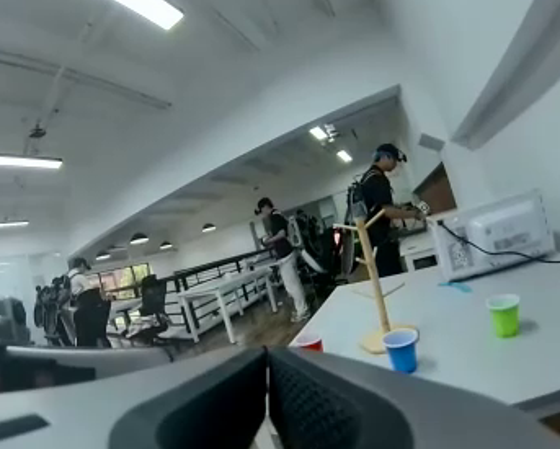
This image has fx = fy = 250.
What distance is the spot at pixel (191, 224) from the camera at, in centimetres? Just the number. 500
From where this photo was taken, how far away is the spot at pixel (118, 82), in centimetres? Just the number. 243
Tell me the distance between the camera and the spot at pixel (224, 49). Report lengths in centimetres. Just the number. 253
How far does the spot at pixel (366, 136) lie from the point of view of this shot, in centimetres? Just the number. 471
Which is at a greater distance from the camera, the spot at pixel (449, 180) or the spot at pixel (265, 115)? spot at pixel (265, 115)
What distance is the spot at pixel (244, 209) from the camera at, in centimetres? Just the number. 479
